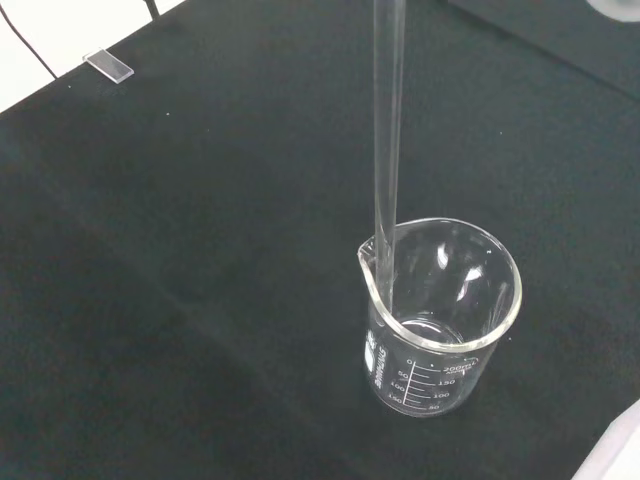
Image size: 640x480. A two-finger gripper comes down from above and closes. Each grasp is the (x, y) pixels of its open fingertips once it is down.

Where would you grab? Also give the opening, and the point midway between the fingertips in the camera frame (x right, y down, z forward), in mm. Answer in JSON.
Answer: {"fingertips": [[338, 280], [520, 334]], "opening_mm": 90, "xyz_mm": [50, 32, 297]}

